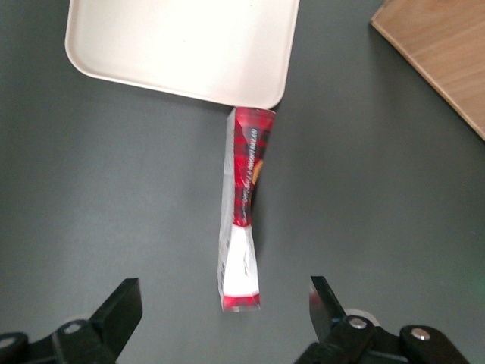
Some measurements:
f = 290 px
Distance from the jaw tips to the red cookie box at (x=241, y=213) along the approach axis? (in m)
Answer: I'd say 0.128 m.
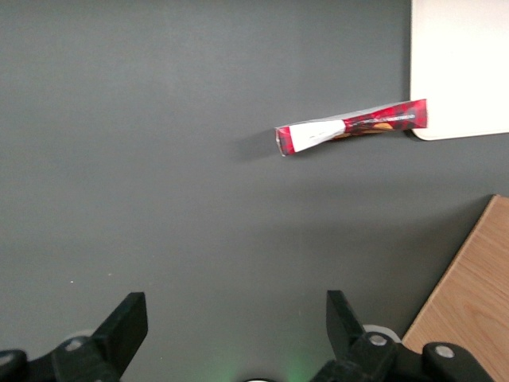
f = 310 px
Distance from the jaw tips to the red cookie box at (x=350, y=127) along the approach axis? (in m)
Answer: I'd say 0.277 m.
